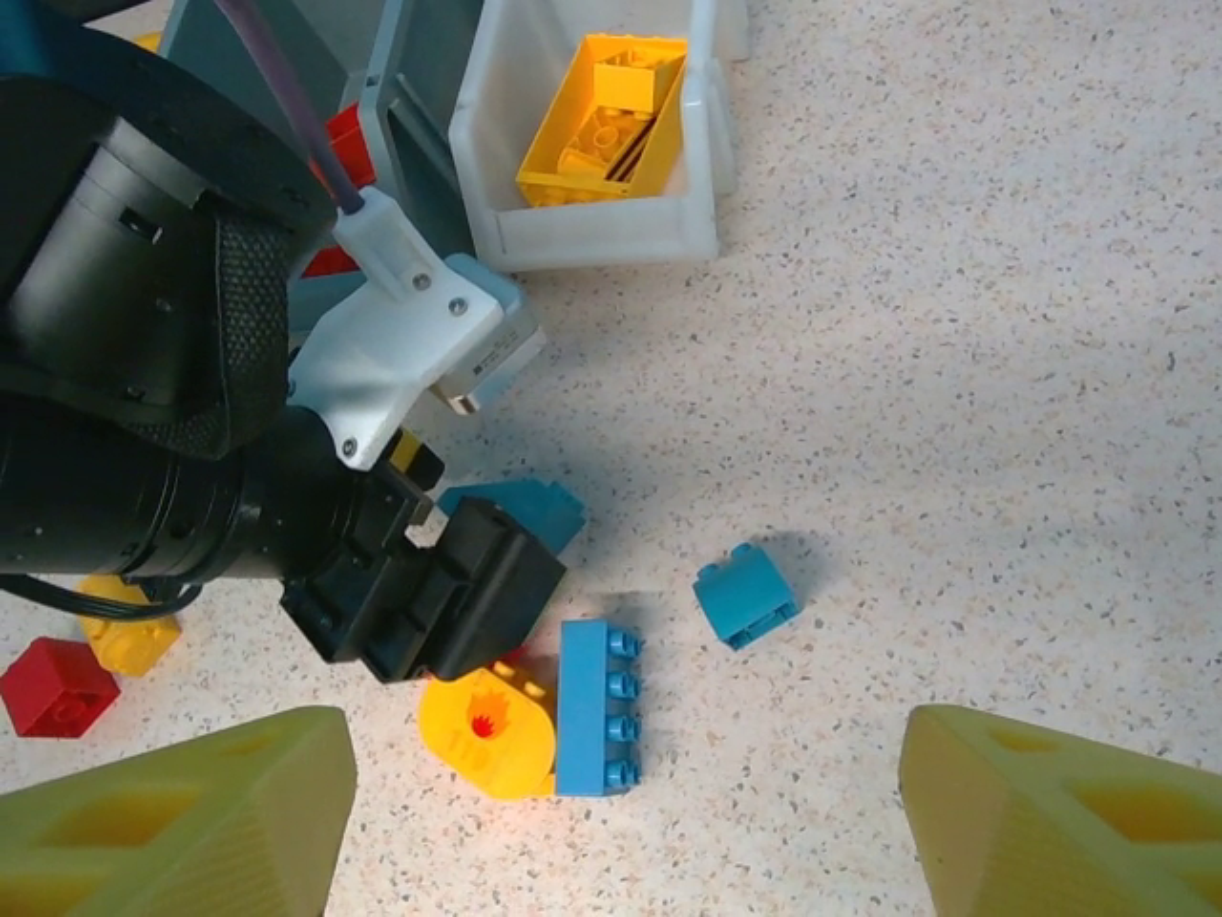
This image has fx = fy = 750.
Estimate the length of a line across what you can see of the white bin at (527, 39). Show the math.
Real size ≈ 12.8 cm
Opposite edges: (449, 135), (732, 135)
Size in pixels = 732 - 449 = 283 px
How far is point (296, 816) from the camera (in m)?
0.08
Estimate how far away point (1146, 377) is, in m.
0.29
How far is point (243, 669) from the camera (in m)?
0.37
